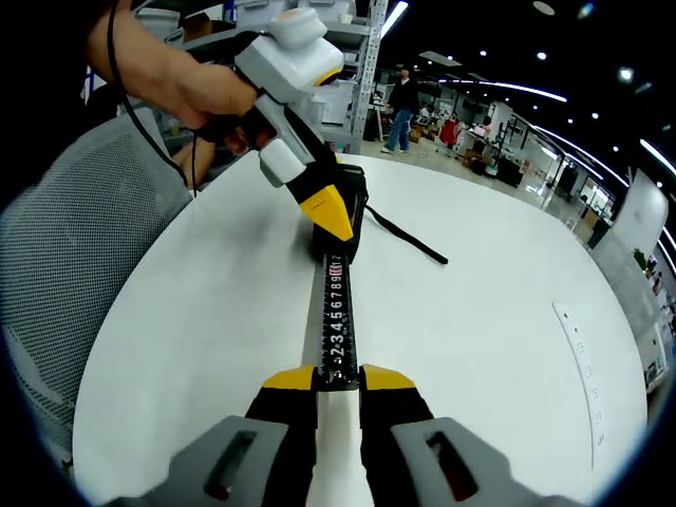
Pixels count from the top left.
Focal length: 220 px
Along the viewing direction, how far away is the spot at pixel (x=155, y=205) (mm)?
241 millimetres

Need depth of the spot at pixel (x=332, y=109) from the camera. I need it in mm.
939 millimetres

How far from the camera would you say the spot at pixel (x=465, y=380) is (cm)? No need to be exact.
15 centimetres

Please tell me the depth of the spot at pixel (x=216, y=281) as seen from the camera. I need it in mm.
194 millimetres

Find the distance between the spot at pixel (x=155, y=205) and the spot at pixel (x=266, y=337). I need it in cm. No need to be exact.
27 centimetres

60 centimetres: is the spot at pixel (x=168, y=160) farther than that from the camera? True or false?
false

